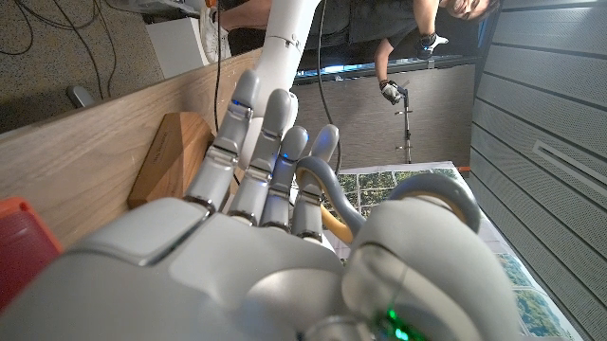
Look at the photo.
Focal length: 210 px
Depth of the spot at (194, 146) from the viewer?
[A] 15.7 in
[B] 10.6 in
[B] 10.6 in
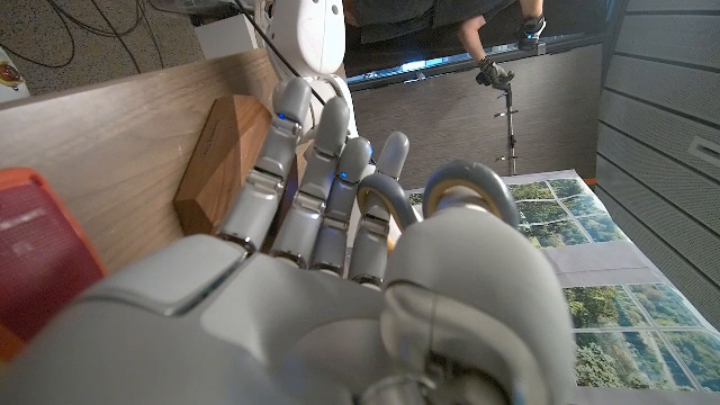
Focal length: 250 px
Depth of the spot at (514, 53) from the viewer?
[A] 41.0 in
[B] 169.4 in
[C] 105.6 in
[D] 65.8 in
[D] 65.8 in
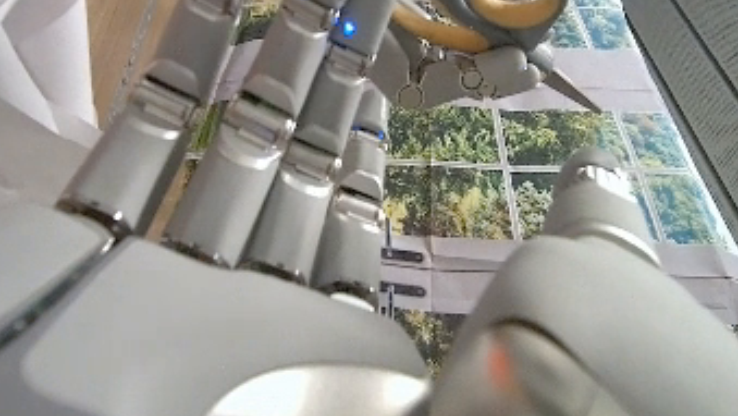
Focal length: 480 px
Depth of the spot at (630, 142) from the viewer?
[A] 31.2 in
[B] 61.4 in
[A] 31.2 in
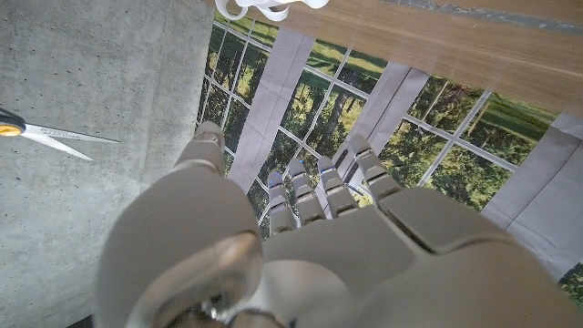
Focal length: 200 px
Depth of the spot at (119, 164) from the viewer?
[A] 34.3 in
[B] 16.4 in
[A] 34.3 in
